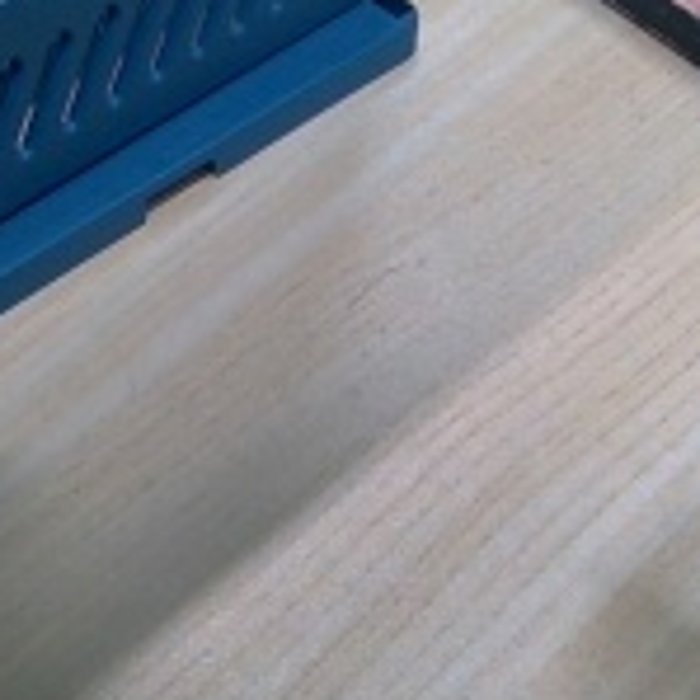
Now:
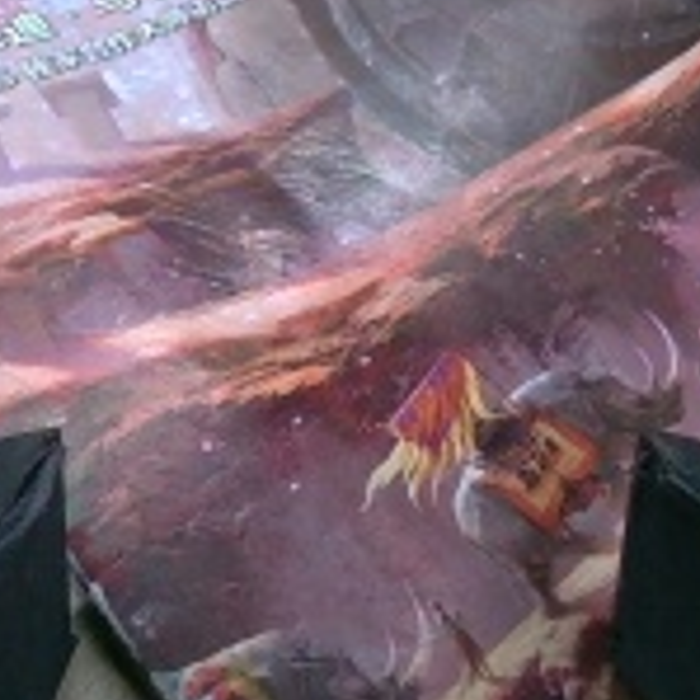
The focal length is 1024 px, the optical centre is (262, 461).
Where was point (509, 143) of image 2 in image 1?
out of view
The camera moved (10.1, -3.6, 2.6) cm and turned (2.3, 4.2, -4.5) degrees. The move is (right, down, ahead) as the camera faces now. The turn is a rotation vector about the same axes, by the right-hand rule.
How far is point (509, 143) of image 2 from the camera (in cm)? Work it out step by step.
Same point in image 1: out of view, so can't triangulate
Depth ≈ 13.6 cm
